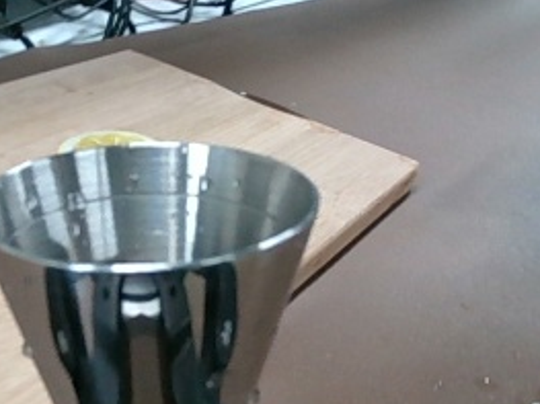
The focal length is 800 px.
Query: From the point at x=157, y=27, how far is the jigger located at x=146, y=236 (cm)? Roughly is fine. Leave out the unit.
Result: 63
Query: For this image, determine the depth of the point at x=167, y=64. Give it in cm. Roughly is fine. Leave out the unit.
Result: 63
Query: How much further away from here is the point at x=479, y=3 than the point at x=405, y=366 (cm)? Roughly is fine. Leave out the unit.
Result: 73
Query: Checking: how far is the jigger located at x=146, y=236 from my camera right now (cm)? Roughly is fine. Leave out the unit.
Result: 12
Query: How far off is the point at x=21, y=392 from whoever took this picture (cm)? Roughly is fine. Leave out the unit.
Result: 27
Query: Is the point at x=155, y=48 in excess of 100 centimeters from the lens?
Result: No
